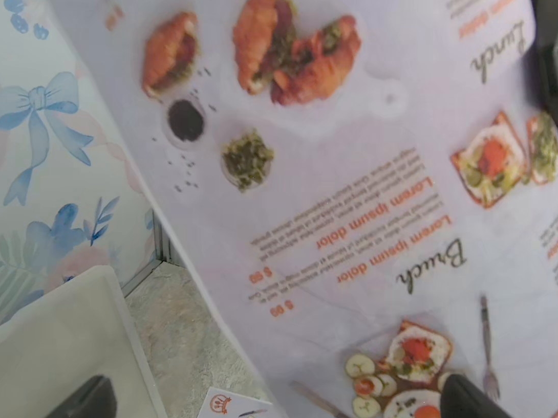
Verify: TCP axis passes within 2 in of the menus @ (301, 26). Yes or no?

no

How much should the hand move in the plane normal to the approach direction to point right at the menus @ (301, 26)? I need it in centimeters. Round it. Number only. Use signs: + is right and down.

[1, -8]

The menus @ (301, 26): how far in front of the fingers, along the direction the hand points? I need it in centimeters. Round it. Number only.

3

